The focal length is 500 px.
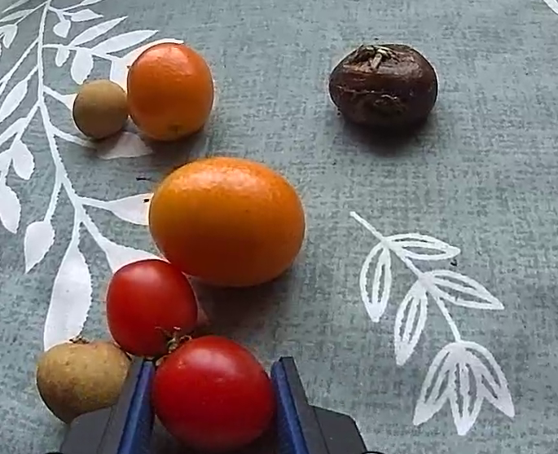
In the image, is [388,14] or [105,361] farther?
[388,14]

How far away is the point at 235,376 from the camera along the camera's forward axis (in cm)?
10.6

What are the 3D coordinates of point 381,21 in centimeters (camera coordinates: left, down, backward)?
(-5.2, -10.0, -22.8)

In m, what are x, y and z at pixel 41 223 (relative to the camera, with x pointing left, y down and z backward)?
(0.093, -0.002, -0.181)

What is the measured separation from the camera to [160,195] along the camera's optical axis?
13.9 centimetres

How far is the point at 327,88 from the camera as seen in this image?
205 mm

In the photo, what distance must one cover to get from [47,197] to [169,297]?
0.318 ft

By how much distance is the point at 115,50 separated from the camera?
0.256 metres

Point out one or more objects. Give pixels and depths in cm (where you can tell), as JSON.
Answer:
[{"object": "smaller orange", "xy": [170, 91], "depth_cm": 18.0}, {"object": "large round orange", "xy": [226, 220], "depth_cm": 13.1}, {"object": "dark brown water chestnut", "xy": [383, 87]}, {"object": "small tan longan", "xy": [99, 107], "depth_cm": 19.8}]

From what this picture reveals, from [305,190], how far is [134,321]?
0.246 ft

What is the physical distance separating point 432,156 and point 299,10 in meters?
0.121

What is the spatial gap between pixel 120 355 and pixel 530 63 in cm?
20.1

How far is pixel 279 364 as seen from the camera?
116 millimetres

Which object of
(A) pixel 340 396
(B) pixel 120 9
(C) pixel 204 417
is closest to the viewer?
(C) pixel 204 417

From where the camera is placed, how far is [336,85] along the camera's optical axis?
0.180 meters

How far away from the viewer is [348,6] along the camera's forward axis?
24.0cm

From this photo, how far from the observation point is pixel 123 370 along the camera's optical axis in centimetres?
11.9
